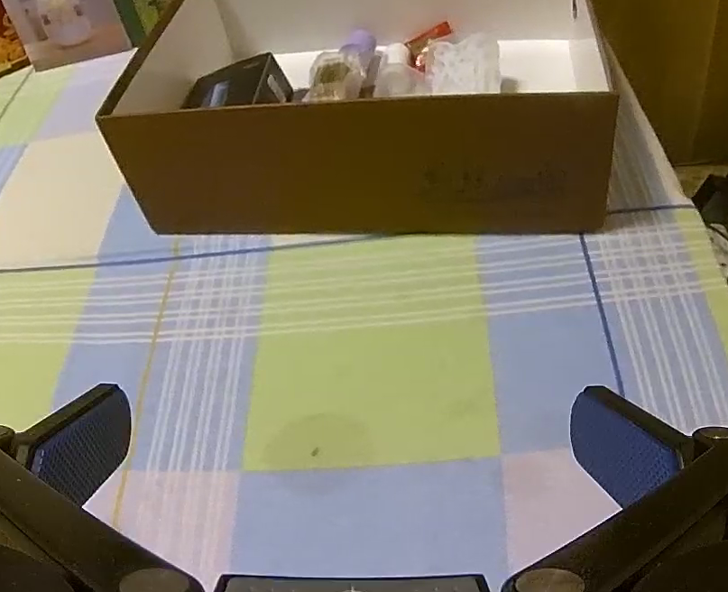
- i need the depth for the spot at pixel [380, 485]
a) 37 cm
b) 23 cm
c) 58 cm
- a) 37 cm
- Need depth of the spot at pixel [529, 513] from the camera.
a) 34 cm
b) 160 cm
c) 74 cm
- a) 34 cm
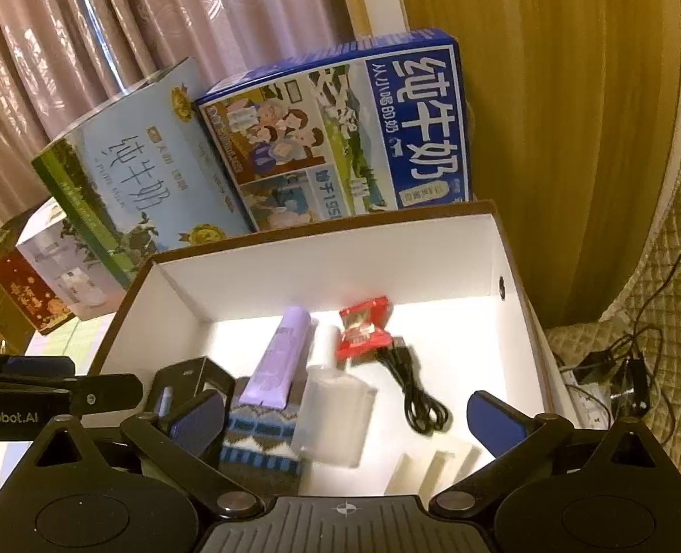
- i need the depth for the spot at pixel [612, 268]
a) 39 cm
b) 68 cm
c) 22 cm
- b) 68 cm
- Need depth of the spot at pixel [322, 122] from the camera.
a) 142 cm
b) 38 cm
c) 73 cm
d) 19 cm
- b) 38 cm
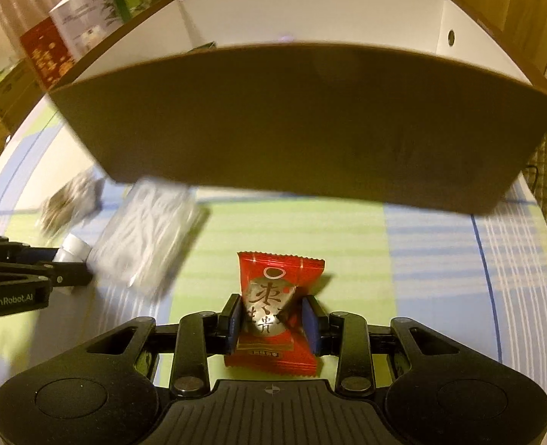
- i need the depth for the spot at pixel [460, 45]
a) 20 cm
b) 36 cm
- a) 20 cm
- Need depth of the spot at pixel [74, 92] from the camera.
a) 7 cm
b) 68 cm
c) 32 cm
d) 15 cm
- d) 15 cm
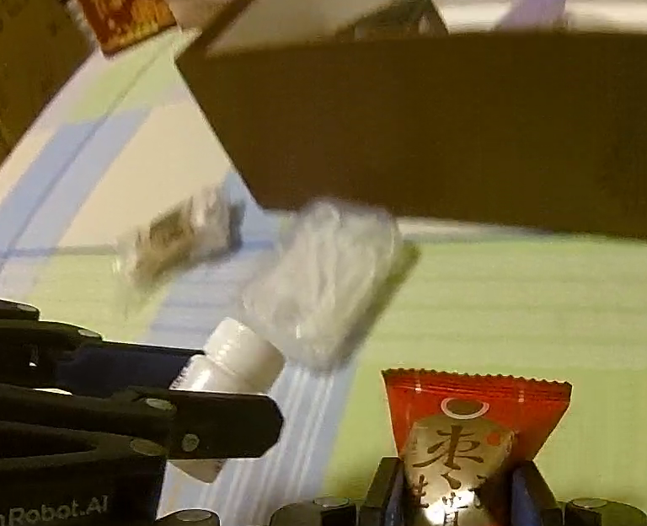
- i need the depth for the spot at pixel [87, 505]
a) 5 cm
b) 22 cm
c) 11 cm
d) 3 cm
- c) 11 cm
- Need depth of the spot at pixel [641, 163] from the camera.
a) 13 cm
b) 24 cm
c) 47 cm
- b) 24 cm
